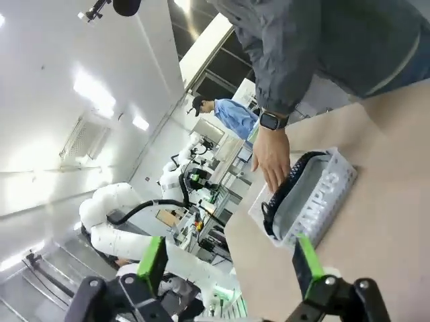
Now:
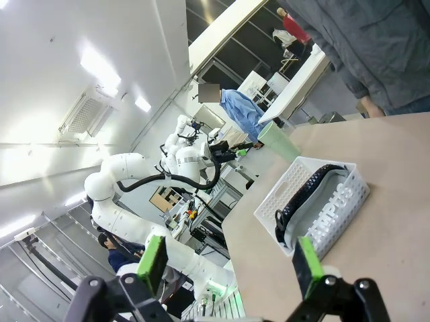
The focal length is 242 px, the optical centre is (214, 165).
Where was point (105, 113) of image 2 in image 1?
[103, 135]
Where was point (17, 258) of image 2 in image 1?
[31, 285]
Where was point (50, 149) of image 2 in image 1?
[53, 174]
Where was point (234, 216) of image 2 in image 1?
[234, 220]
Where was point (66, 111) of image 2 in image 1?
[64, 136]
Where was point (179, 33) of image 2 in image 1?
[167, 49]
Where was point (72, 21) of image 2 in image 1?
[61, 47]
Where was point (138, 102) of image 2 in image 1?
[135, 121]
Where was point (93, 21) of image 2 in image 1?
[82, 46]
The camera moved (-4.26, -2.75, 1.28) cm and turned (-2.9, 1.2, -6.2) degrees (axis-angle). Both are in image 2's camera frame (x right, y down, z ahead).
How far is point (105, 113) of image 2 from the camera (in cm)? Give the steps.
Same point in image 1: (103, 135)
Lens distortion: too large to triangulate
Estimated depth: about 299.2 cm
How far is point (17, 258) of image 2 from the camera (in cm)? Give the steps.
Same point in image 1: (31, 285)
Lens distortion: too large to triangulate
Estimated depth: about 227.8 cm
